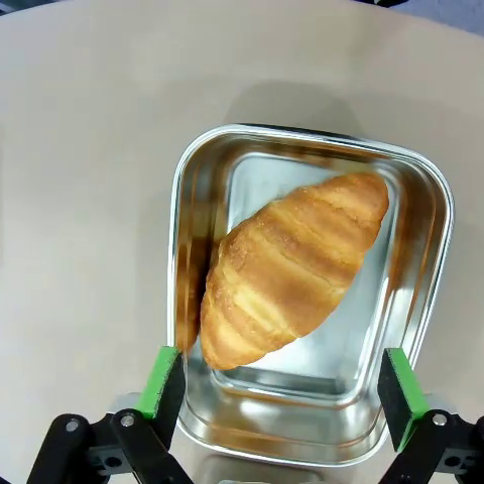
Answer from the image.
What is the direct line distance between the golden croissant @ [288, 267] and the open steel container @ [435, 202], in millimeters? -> Around 76 mm, point to point.
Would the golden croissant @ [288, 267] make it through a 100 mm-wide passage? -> yep
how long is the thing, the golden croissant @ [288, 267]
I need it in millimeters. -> Estimated 112 mm.
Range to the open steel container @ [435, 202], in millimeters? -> Roughly 160 mm.
